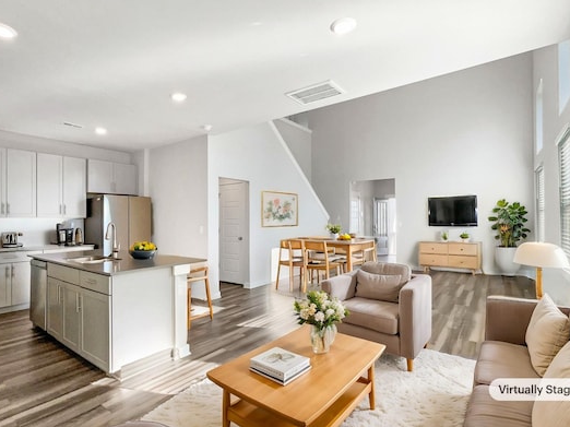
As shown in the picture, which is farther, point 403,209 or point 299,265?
point 403,209

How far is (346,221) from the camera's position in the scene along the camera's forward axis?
9.25 m

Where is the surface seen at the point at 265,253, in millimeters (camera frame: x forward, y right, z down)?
(6250, -377, 752)

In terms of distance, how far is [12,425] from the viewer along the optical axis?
207 cm

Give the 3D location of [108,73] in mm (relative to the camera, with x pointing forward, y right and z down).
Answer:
(2745, -1541, -1220)

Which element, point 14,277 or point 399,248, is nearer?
point 14,277

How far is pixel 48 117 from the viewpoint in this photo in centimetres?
393

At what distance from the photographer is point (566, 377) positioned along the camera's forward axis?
138 cm

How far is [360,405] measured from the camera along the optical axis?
7.63ft

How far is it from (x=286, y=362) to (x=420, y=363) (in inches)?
61.1

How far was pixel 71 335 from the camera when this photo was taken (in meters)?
3.05

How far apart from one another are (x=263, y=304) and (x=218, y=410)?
267cm

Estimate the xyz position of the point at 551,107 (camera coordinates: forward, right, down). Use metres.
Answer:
(4.24, 3.28, -1.32)

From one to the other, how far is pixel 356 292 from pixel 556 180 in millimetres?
2870

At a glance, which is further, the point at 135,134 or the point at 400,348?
the point at 135,134

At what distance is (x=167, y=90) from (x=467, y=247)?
22.2ft

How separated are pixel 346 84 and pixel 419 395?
105 inches

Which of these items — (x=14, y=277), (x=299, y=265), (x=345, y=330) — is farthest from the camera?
(x=299, y=265)

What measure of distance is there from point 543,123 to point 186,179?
18.2ft

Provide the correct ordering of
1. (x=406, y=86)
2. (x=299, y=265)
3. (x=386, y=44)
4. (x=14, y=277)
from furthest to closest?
(x=406, y=86) > (x=299, y=265) > (x=14, y=277) > (x=386, y=44)

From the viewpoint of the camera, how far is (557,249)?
2723 mm

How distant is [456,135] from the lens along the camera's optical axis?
7.69 m

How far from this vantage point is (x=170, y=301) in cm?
310
